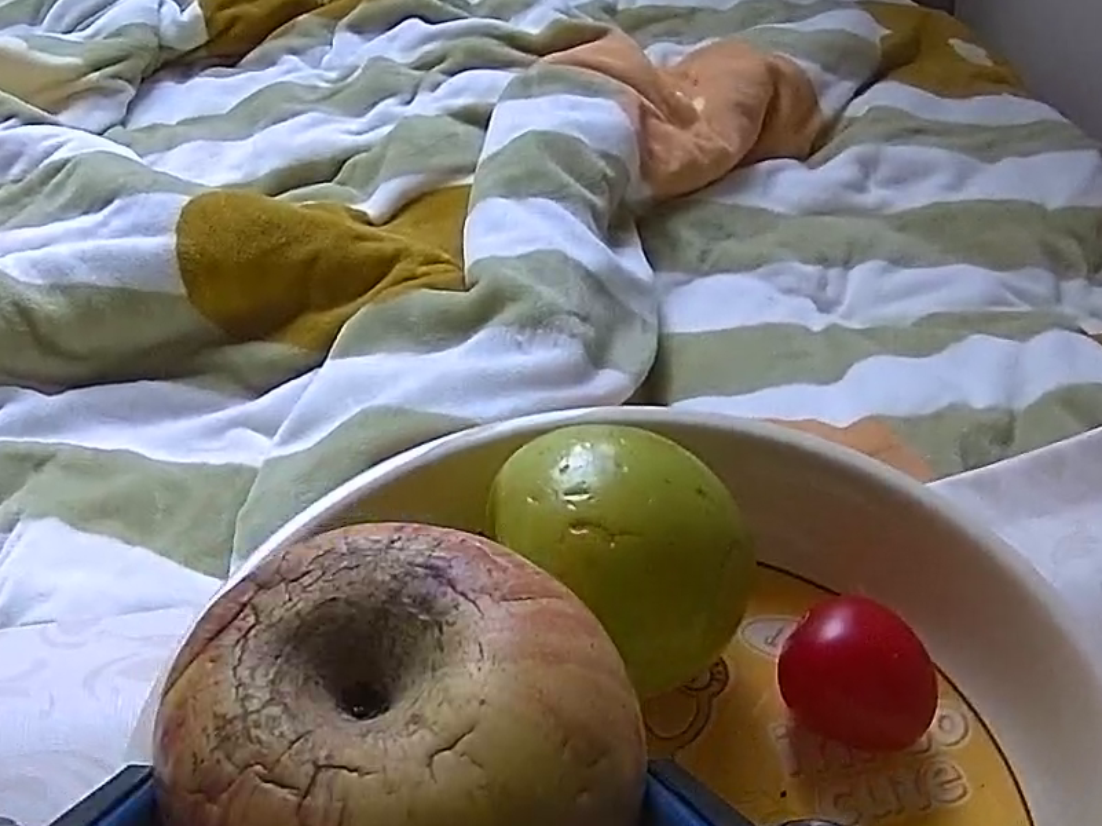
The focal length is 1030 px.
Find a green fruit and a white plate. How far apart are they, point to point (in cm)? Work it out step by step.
Green fruit: at (618, 538), depth ≈ 17.7 cm
White plate: at (1010, 666), depth ≈ 18.7 cm
Gap in the image plane ≈ 9.3 cm
Depth gap = 18.7 - 17.7 = 1.0 cm
Distance = √(gap in the image plane² + depth gap²) = √(9.3² + 1.0²) = 9.4 cm
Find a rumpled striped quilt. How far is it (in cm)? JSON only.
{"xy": [73, 248], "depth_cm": 56.2}
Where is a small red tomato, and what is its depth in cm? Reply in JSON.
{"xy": [855, 672], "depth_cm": 18.2}
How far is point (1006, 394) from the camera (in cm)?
46.3
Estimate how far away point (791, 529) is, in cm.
21.5
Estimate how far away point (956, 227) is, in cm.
62.2
